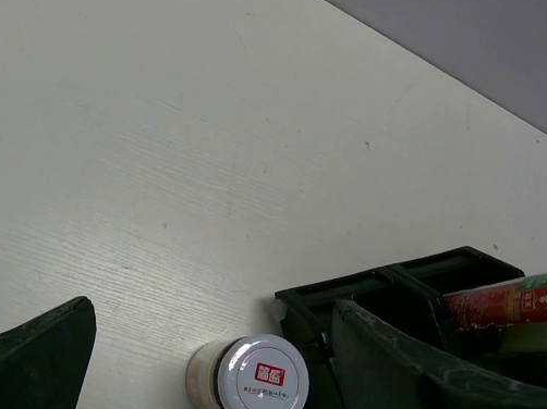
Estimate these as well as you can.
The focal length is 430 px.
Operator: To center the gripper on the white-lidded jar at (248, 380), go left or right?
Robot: right
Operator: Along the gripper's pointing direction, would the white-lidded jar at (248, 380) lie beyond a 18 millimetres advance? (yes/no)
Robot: yes
